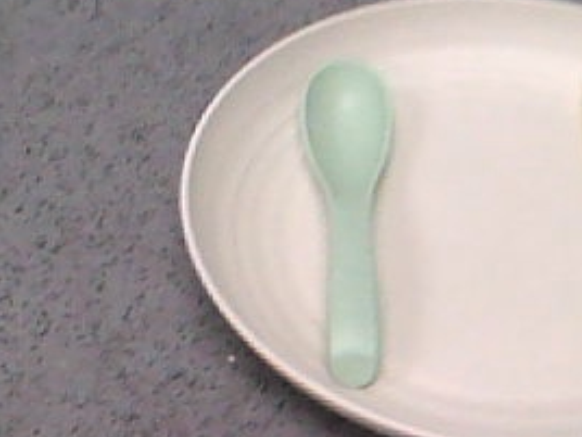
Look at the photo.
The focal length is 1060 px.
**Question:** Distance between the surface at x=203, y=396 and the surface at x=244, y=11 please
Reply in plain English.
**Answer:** 21.6 cm or so.

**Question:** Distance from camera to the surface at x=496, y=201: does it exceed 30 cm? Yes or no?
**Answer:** yes

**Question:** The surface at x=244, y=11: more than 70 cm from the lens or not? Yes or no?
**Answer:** no

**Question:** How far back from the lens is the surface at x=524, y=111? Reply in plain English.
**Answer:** About 43.5 cm.

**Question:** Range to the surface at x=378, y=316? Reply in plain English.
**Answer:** About 34.7 cm from the camera.

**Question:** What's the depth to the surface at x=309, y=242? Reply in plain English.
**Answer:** Close to 39.0 cm.

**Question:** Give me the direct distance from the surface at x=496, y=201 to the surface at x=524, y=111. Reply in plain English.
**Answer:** Best guess: 5.1 cm.

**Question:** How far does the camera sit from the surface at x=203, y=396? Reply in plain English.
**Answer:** I'd say 34.5 cm.

